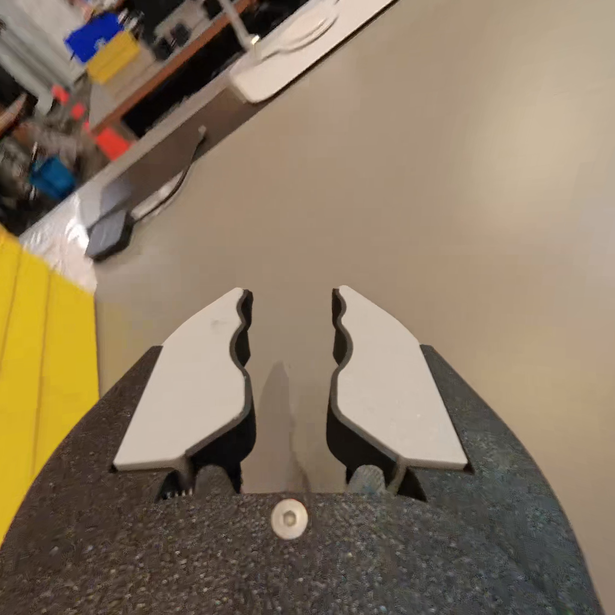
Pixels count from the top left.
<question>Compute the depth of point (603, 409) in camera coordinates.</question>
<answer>Approximately 13cm</answer>
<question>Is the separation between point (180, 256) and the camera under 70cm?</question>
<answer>Yes</answer>
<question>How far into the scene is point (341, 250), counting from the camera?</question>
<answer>Approximately 22cm</answer>
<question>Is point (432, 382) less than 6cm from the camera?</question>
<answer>No</answer>
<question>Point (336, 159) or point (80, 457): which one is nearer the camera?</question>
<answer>Point (80, 457)</answer>
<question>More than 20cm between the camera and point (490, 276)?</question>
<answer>No</answer>
